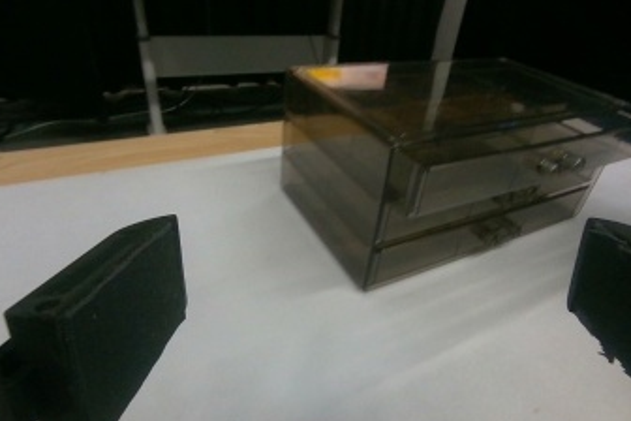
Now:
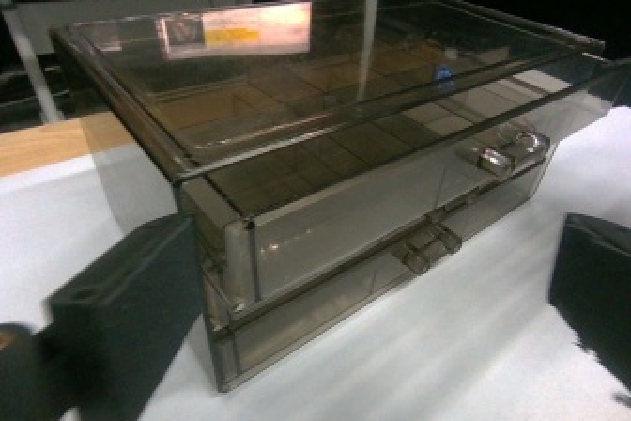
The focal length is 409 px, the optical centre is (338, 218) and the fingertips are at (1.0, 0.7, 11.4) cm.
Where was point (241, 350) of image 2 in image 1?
[380, 265]
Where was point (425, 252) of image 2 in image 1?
[495, 232]
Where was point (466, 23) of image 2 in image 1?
[537, 84]
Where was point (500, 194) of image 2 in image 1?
[551, 206]
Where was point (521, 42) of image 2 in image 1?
[575, 100]
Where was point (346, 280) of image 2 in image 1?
[444, 237]
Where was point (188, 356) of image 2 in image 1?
[341, 272]
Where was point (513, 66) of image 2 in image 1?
[564, 115]
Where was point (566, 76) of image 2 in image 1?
[601, 124]
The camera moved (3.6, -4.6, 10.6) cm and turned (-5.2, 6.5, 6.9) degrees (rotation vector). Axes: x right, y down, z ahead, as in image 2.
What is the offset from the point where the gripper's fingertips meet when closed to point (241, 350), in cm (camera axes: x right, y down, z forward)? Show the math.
In image 1: (380, 265)
Lens distortion: small
Without the rotation = (380, 265) rotated by (5.2, -6.5, -6.9) degrees = (336, 225)
Disparity in y = 225 - 350 = -125 px
Pixels from centre = 225 - 218 = 7 px
Depth = (focal length · move down - pixels from centre · move ahead) / disparity = (409 · (-4.6) - 7 · 10.6) / (-125) = (-1881.4 - 74.2) / (-125) = -1955.6 / (-125) = 15.6 cm
Right of the camera = (x - centre x) · depth / focal length = (241 - 338) · 15.6 / 409 = -3.7 cm
Down from the camera = (y - centre y) · depth / focal length = (350 - 218) · 15.6 / 409 = 5.0 cm
From the fingertips = (right, down, depth) - fingertips = (-3.7, 5.0, 15.6) - (1.0, 0.7, 11.4) = (-4.7, 4.3, 4.2) cm
Is that point where the fingertips would close? no
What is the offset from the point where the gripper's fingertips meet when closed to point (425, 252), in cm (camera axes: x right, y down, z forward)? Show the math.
In image 1: (495, 232)
Lens distortion: small
Without the rotation = (495, 232) rotated by (5.2, -6.5, -6.9) degrees = (443, 179)
Disparity in y = 179 - 252 = -73 px
Pixels from centre = 179 - 218 = -39 px
Depth = (focal length · move down - pixels from centre · move ahead) / disparity = (409 · (-4.6) - (-39) · 10.6) / (-73) = (-1881.4 - (-413.4)) / (-73) = -1468 / (-73) = 20.1 cm
Right of the camera = (x - centre x) · depth / focal length = (425 - 338) · 20.1 / 409 = 4.3 cm
Down from the camera = (y - centre y) · depth / focal length = (252 - 218) · 20.1 / 409 = 1.7 cm
From the fingertips = (right, down, depth) - fingertips = (4.3, 1.7, 20.1) - (1.0, 0.7, 11.4) = (3.3, 1.0, 8.7) cm
Is that point where the fingertips would close? no
